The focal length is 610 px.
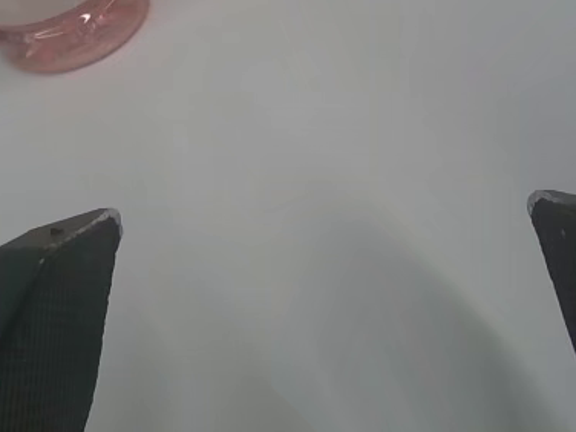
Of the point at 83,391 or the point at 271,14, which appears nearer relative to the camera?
the point at 83,391

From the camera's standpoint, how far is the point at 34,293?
70mm

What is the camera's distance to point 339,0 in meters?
0.212

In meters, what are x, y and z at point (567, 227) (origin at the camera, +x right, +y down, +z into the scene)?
(0.041, 0.002, 0.090)

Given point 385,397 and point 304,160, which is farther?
point 304,160

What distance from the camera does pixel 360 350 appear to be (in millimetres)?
139

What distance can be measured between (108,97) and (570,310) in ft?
0.533

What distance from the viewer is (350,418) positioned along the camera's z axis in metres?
0.131

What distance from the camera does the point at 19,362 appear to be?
0.216ft

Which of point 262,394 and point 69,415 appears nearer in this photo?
point 69,415

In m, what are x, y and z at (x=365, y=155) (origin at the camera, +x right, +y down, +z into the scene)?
(0.022, -0.017, 0.170)

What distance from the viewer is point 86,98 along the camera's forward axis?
206mm

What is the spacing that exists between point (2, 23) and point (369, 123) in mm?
135

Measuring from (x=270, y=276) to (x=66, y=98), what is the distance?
107 millimetres

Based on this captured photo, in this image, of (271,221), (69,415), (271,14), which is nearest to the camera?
(69,415)

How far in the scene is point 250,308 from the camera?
0.486 ft

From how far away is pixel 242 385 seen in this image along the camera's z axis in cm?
13.7

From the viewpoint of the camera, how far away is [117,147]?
7.48 inches

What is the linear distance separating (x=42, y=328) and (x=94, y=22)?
161 millimetres

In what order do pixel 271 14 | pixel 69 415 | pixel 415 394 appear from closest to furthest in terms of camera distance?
pixel 69 415
pixel 415 394
pixel 271 14

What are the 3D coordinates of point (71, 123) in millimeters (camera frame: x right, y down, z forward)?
(-73, -31, 200)

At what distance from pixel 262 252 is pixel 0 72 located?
0.137 m

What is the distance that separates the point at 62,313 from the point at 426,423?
8.2cm
